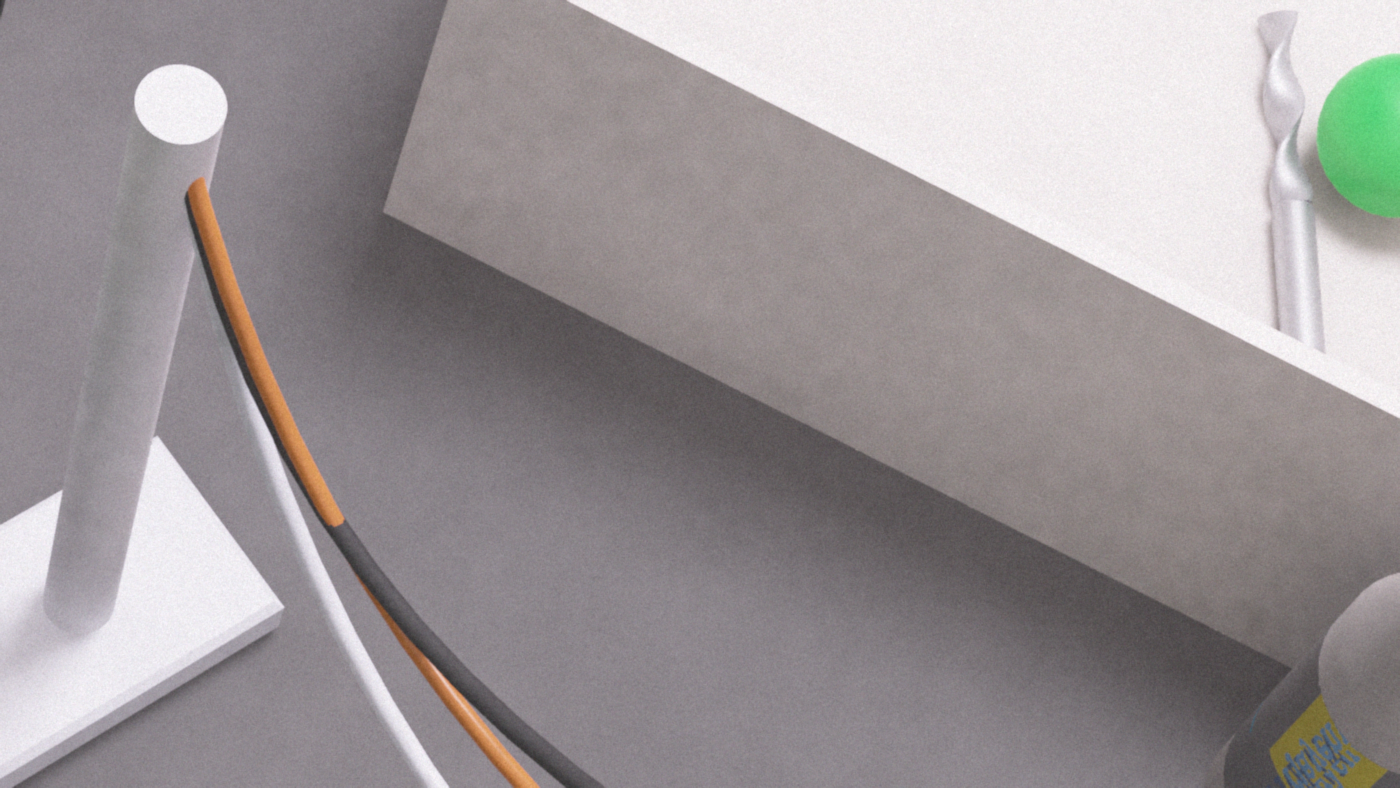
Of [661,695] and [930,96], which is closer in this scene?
[661,695]

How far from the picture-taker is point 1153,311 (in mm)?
885

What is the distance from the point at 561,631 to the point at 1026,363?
5.03 inches

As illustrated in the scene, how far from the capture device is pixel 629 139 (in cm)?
91.5

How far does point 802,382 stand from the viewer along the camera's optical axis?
969 millimetres

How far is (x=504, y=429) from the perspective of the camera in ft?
3.166

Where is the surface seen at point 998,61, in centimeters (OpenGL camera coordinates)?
(7.8, 8.7, -104.2)

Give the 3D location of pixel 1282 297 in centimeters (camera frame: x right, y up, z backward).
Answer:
(14.9, 2.5, -102.0)

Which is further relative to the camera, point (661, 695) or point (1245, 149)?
point (1245, 149)

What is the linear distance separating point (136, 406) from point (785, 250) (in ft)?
0.610

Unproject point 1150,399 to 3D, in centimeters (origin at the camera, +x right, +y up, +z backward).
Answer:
(10.3, -0.1, -91.3)

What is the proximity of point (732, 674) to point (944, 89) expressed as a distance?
17.8cm

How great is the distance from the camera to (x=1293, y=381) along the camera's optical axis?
34.82 inches

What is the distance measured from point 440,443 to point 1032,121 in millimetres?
187

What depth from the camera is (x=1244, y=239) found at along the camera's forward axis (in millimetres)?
1034

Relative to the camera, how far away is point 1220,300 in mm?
1024

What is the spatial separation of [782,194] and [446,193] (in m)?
0.100

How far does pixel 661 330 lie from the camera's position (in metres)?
0.976

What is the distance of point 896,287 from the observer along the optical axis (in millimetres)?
919

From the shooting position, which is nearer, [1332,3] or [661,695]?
[661,695]

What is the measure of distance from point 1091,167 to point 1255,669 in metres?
0.142
